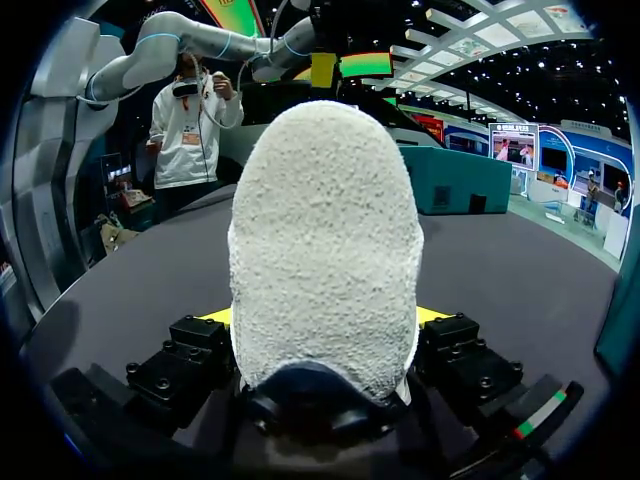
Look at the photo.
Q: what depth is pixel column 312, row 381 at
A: In camera coordinates, pixel column 312, row 381 has a depth of 49 millimeters.
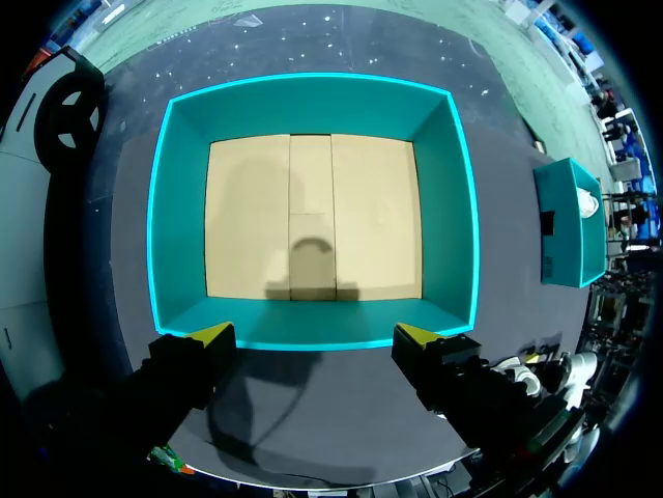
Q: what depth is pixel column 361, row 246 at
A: In camera coordinates, pixel column 361, row 246 has a depth of 330 millimeters.
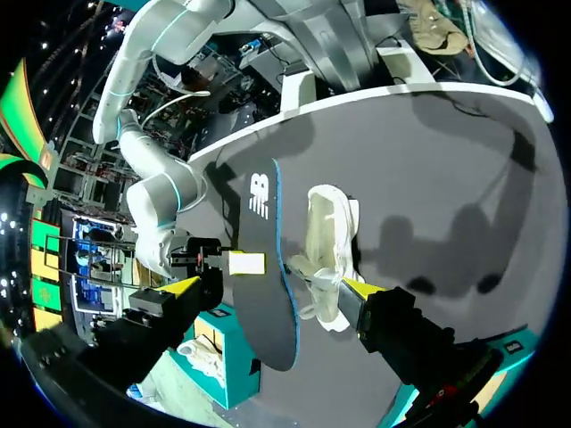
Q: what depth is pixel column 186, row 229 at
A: In camera coordinates, pixel column 186, row 229 has a depth of 785 millimeters.
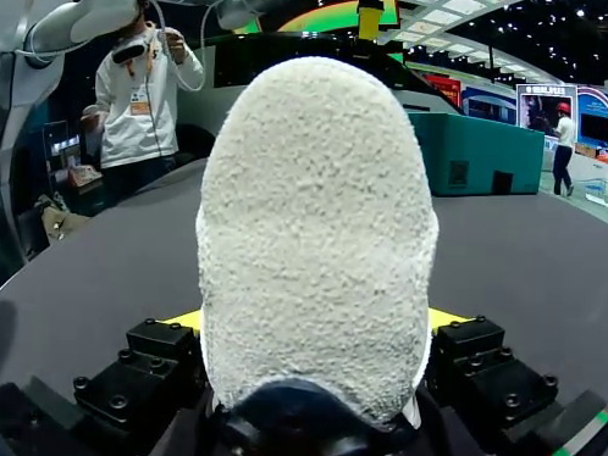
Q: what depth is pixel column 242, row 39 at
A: In camera coordinates, pixel column 242, row 39 has a depth of 2078 millimeters.
